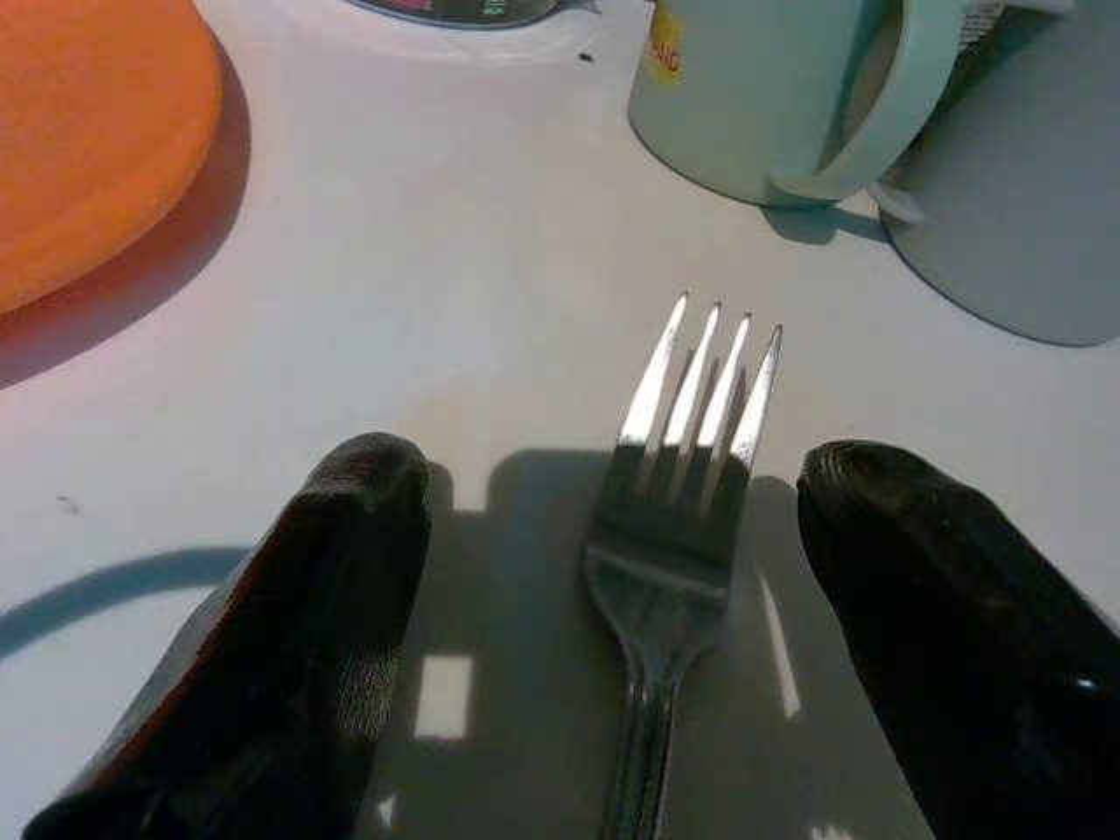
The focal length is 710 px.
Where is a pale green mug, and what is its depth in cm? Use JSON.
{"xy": [741, 97], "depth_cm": 17.9}
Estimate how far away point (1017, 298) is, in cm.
18.2
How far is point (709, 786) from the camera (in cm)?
10.0
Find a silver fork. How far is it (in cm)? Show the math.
Location: (658, 546)
Endpoints: (583, 554), (729, 584)
Size in the image = sqrt((729 - 583)^2 + (584 - 554)^2) = 149 px
True size ≈ 2.5 cm
Depth = focal length * true size / size in the image = 710 * 2.5 / 149 = 11.9 cm
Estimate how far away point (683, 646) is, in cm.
10.9
